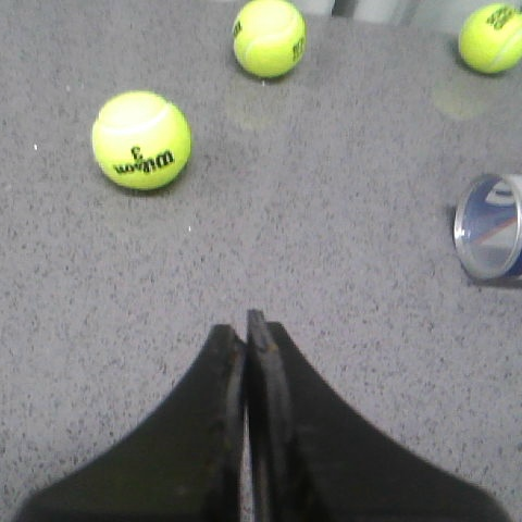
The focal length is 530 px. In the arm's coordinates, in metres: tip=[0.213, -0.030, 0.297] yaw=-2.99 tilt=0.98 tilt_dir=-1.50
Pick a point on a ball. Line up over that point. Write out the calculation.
Ball: pixel (140, 131)
Where the gripper would land: (183, 520)
Offset right in the picture ~ -0.047 m
Offset up in the picture ~ 0.211 m
Picture right, in the arm's axes = (cos(yaw), sin(yaw)) = (cos(-2.99), sin(-2.99)) = (-0.989, -0.151)
Picture up, in the arm's axes = (-sin(yaw), cos(yaw)) = (0.151, -0.989)
Move = offset right * picture right + offset up * picture up = -0.047 * (-0.989, -0.151) + 0.211 * (0.151, -0.989) = (0.078, -0.202) m
Goal = tip + move = (0.213, -0.030) + (0.078, -0.202) = (0.291, -0.232) m
Distance to move = sqrt(0.078**2 + (-0.202)**2) = 0.217 m
Lined up before moving (within 0.02 m)? 0.217 >= 0.02, so no
